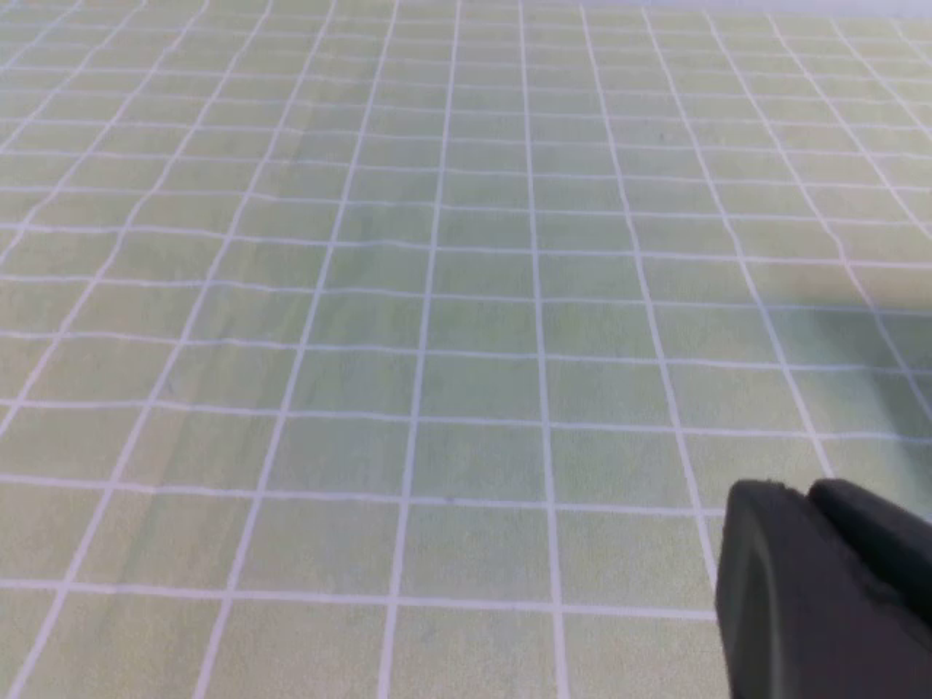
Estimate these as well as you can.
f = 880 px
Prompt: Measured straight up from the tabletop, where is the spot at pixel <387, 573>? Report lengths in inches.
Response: 0.0 in

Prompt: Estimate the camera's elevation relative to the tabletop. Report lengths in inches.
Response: 8.5 in

